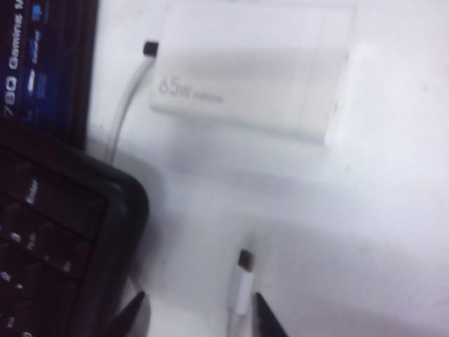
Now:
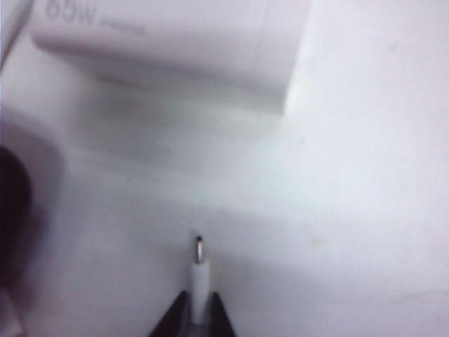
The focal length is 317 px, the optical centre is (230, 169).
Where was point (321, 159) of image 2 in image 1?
[363, 181]
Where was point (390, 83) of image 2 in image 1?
[423, 118]
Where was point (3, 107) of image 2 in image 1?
[125, 144]
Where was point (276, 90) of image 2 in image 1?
[316, 137]
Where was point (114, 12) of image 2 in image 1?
[202, 87]
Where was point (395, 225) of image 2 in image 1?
[430, 238]
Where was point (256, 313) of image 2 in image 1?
[311, 304]
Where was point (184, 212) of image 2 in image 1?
[253, 222]
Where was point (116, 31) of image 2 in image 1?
[204, 101]
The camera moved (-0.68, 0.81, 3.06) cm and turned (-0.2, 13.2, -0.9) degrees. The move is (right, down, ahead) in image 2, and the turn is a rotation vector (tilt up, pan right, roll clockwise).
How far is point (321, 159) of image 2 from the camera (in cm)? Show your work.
Match in image 1: (363, 181)
Lens distortion: small
Corrected for the turn = (363, 181) rotated by (0.2, -13.2, 0.9) degrees = (283, 181)
Disparity in x = 283 - 321 = -38 px
Pixels from centre = 283 - 230 = 53 px
Depth = (focal length * move right - pixels from centre * move ahead) / disparity = (317 * (-0.68) - 53 * 3.06) / (-38) = (-215.56 - 162.18) / (-38) = -377.74 / (-38) = 9.9 cm
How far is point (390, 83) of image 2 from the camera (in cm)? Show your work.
Match in image 1: (423, 118)
Lens distortion: small
Corrected for the turn = (423, 118) rotated by (0.2, -13.2, 0.9) degrees = (335, 124)
Disparity in x = 335 - 390 = -55 px
Pixels from centre = 335 - 230 = 105 px
Depth = (focal length * move right - pixels from centre * move ahead) / disparity = (317 * (-0.68) - 105 * 3.06) / (-55) = (-215.56 - 321.3) / (-55) = -536.86 / (-55) = 9.8 cm
